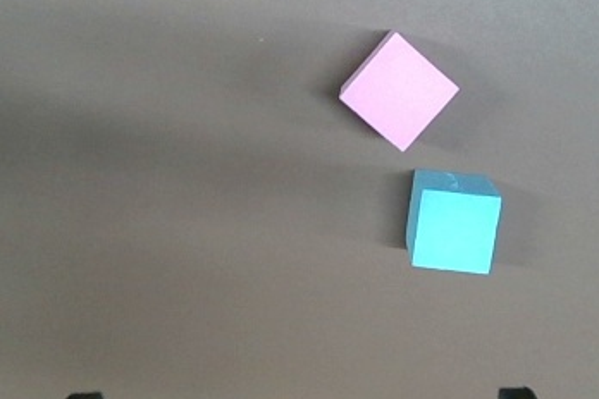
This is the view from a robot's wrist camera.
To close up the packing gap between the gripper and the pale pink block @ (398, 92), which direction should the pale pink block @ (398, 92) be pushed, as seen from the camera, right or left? Left.
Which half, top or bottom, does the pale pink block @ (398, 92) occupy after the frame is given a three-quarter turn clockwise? Top.
